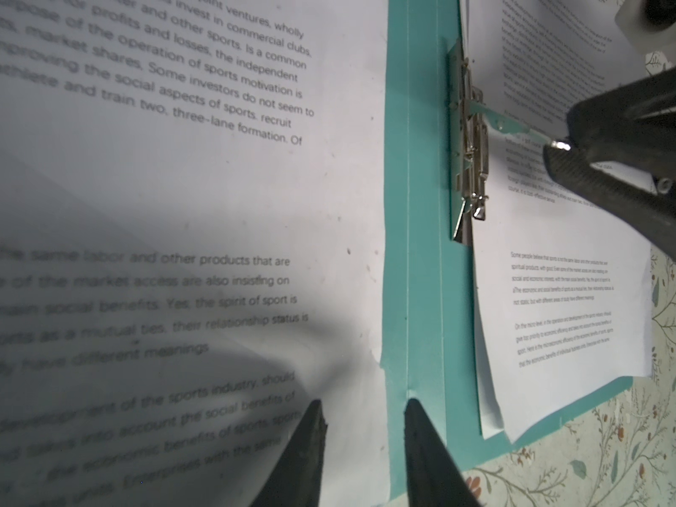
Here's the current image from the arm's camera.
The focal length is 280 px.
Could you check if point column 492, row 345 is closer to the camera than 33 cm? Yes.
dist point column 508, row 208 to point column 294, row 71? Around 133 mm.
